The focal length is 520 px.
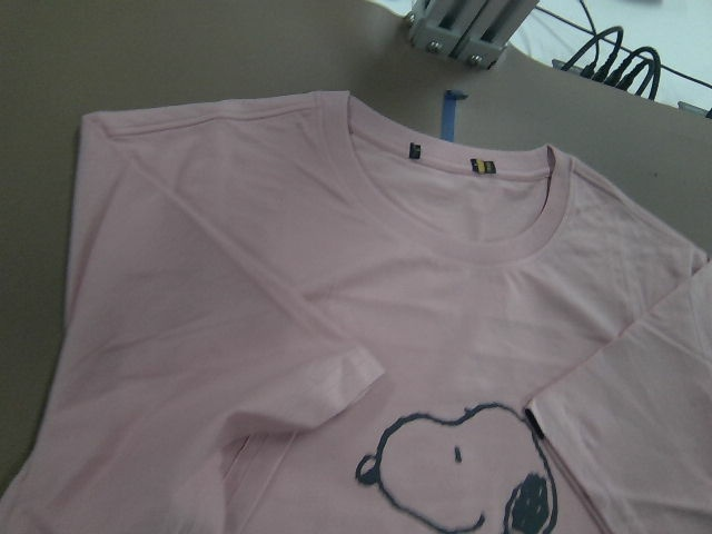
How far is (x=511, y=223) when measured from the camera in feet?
1.16

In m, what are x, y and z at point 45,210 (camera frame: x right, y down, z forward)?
(-0.157, -0.030, 0.261)

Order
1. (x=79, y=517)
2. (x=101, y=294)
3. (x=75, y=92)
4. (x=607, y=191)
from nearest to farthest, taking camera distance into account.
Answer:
(x=79, y=517)
(x=101, y=294)
(x=75, y=92)
(x=607, y=191)

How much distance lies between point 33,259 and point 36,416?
75 mm

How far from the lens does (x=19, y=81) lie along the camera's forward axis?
0.909 ft

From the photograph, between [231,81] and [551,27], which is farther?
[551,27]

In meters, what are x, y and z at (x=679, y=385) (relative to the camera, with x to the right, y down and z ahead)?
(0.221, 0.079, 0.354)

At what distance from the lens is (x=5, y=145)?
0.27 m

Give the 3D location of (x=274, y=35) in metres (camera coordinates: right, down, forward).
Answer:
(-0.054, -0.155, 0.340)

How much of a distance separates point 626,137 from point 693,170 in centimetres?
6.9

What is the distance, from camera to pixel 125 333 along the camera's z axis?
0.835ft

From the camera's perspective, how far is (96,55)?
11.66 inches

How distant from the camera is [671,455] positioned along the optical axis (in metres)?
0.33

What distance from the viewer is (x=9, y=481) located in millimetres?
222

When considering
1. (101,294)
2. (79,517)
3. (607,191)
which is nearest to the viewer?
(79,517)

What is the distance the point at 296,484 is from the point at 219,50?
259mm

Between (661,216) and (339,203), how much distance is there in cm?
26.2

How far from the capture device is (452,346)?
30.9 cm

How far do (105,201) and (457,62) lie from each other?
0.26 meters

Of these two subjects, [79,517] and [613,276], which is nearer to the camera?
[79,517]

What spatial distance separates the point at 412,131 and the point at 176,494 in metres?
0.26

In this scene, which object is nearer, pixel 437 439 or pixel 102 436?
pixel 102 436

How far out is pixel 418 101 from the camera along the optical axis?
361 millimetres
